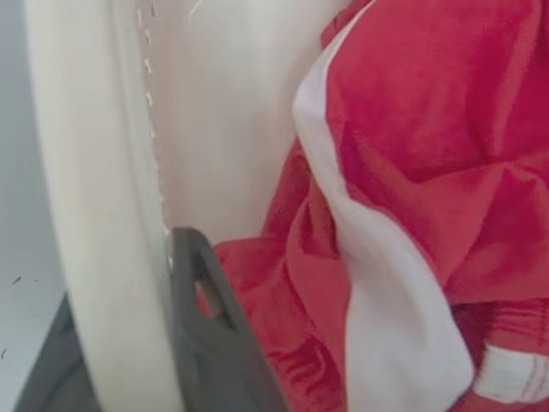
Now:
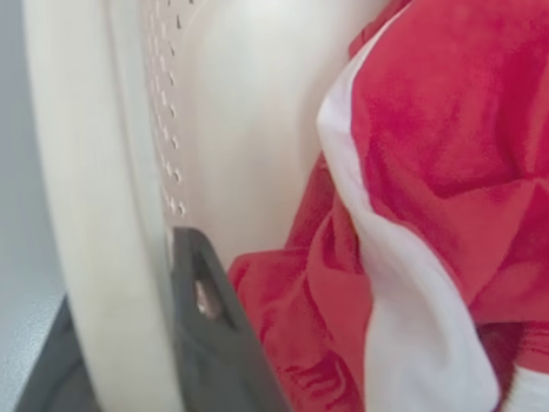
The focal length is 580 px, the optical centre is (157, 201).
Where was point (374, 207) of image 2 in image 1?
moved
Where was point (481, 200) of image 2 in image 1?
moved
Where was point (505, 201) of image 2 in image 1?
moved
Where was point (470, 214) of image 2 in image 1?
moved
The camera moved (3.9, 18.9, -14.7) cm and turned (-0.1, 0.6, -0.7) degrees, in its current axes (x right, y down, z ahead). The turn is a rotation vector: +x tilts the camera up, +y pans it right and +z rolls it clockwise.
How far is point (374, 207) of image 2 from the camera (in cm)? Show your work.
In image 1: it moved, so can't triangulate
Estimated depth ≈ 15.3 cm
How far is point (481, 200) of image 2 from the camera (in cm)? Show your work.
In image 1: it moved, so can't triangulate
Estimated depth ≈ 14.8 cm
